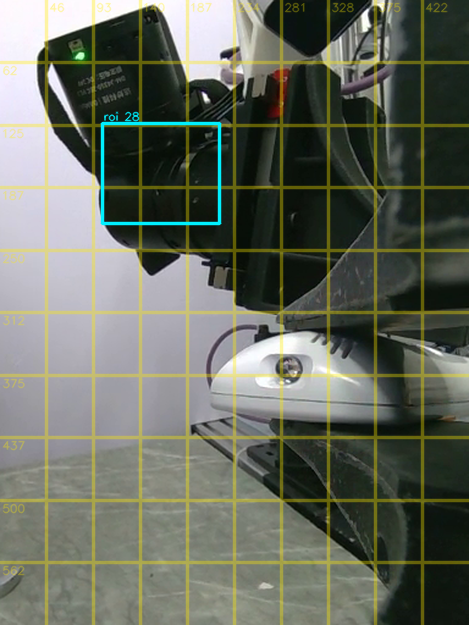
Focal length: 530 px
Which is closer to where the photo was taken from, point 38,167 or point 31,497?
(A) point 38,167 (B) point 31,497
B
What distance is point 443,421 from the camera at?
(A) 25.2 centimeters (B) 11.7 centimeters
B
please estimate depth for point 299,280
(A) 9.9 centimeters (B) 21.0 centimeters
B
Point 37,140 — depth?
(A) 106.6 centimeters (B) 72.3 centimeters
B
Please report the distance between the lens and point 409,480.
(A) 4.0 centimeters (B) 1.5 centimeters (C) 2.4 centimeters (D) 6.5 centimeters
D
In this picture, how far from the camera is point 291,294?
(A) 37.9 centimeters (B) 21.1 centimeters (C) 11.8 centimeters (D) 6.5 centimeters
B
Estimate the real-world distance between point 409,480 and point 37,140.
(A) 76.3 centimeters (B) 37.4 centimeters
A
